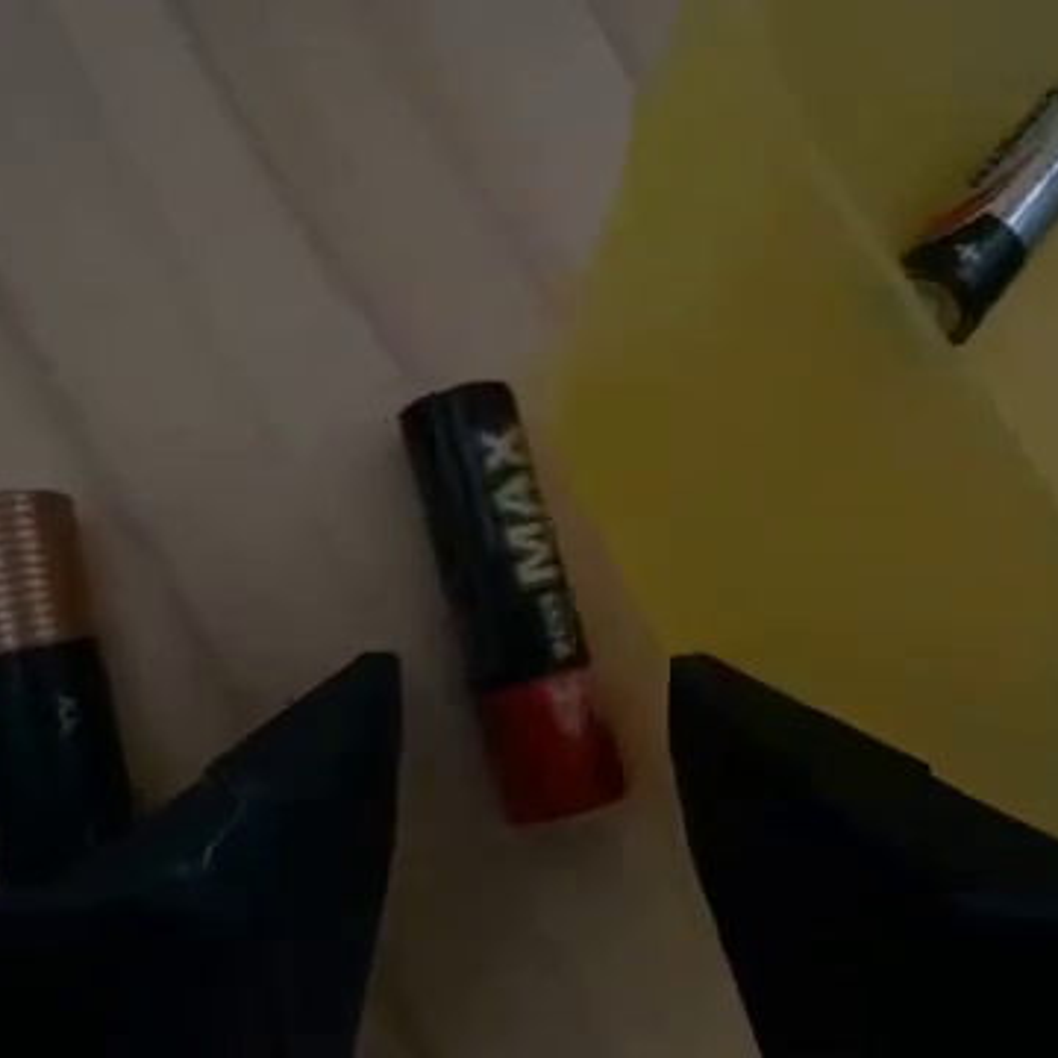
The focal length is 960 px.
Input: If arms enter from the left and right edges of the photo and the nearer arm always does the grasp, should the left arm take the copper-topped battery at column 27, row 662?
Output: Yes
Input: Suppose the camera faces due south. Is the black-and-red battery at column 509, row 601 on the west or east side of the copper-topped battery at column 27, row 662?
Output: West
